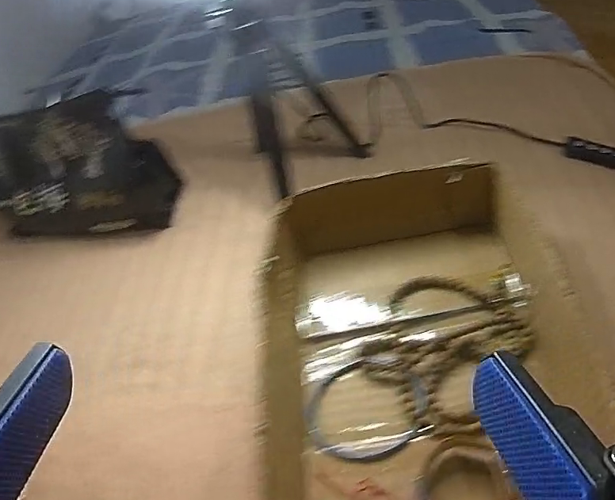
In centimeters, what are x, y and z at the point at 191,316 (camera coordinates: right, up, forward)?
(-9.2, -5.4, 37.9)

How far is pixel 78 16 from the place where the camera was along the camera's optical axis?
1.041 meters

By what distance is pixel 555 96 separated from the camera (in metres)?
0.477

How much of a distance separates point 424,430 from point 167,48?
2.648 feet

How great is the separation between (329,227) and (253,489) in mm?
196

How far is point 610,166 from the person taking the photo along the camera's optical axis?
0.385 meters

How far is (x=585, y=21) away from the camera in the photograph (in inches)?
48.66

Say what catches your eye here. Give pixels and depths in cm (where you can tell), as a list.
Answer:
- dark bangle [356, 417]
- box [288, 369]: 29.6 cm

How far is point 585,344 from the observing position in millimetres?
229

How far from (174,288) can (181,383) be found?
0.313ft

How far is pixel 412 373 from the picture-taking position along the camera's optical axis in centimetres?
29.8

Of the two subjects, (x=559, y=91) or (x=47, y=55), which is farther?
(x=47, y=55)

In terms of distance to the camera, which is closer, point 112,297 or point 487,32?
point 112,297

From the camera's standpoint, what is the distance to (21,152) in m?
0.429

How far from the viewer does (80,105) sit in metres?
0.383

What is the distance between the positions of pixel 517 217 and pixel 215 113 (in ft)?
1.362

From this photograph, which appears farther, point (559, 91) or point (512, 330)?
point (559, 91)

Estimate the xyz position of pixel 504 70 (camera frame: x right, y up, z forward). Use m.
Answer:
(0.244, 0.211, 0.530)
